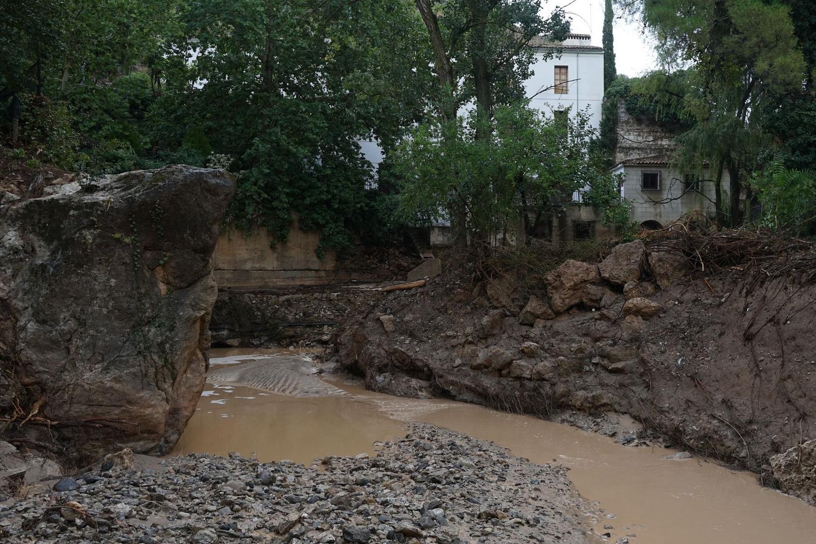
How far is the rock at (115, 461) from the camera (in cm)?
608.2
